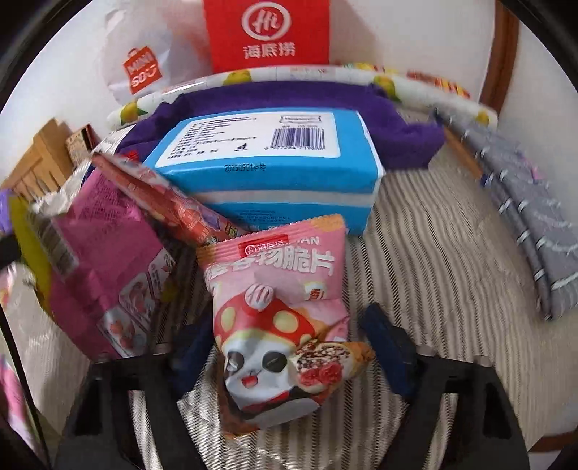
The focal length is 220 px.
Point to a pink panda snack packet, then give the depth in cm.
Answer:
(282, 307), 8.0 cm

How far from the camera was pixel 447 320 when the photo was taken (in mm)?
111

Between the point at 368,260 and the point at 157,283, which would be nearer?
the point at 157,283

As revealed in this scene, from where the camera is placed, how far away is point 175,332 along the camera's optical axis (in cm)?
11.4

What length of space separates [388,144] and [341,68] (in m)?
0.236

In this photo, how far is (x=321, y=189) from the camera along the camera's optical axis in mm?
117

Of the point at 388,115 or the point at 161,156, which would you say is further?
the point at 388,115

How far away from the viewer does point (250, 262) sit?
90 mm

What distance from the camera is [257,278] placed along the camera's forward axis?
8.5 cm

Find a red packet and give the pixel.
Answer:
[173, 203]

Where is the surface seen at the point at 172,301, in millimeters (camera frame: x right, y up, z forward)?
(-78, -36, 124)

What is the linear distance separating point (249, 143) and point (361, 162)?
0.210 ft

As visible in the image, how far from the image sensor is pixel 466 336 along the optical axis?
0.340 feet

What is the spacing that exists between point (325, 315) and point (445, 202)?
171 mm

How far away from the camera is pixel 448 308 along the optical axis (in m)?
0.116

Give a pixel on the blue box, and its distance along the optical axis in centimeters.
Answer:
[267,163], 10.9 centimeters

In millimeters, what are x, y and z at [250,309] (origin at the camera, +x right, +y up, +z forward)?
(-16, -23, 77)

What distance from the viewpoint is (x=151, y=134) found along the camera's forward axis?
0.719 ft

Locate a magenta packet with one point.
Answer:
(108,282)

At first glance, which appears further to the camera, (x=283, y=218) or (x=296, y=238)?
(x=283, y=218)

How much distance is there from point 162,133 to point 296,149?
0.243m
